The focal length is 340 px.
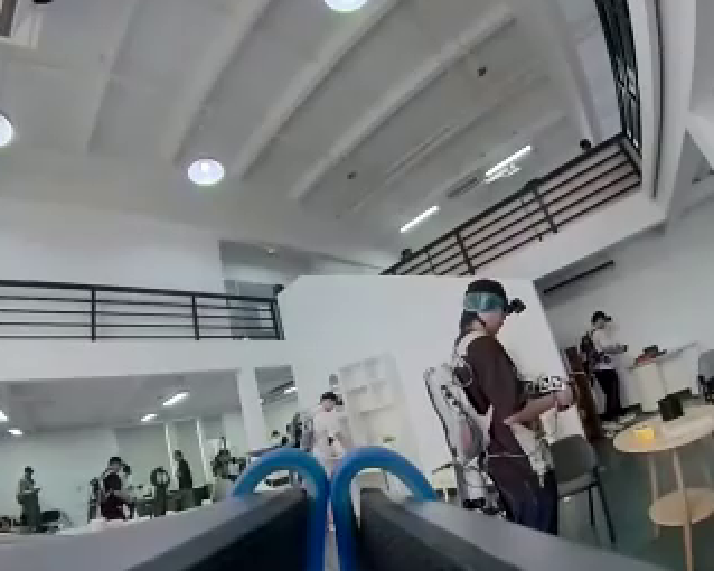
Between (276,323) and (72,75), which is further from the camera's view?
(276,323)

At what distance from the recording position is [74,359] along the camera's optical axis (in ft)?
10.663

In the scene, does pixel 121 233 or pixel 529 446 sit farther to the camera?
pixel 121 233

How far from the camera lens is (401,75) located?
546.0 cm

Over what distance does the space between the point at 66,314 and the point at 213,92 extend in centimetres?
391.3

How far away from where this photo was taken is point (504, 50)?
5143 mm

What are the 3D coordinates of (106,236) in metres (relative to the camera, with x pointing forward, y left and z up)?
(4.367, 3.738, 0.832)

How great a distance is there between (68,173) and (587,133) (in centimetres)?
934.4

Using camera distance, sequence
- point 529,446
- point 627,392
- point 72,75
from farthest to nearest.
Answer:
point 627,392
point 72,75
point 529,446

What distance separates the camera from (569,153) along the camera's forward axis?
702.8 centimetres

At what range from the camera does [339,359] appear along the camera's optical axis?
4605 mm

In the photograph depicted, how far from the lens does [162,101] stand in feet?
14.697

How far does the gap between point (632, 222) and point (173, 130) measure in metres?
6.865

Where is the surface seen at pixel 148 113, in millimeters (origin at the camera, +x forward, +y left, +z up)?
(4538, 3178, 2779)

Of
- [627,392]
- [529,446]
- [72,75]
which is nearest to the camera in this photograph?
[529,446]

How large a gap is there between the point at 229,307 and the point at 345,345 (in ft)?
7.199

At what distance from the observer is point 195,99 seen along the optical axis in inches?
177.16

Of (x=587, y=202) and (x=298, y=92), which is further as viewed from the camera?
(x=298, y=92)

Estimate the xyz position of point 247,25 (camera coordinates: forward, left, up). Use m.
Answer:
(3.817, 1.368, 3.447)

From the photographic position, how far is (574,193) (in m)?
4.362

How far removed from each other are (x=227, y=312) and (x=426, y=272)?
136.99 inches

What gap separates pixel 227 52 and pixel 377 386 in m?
4.875

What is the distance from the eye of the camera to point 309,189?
7.225 m
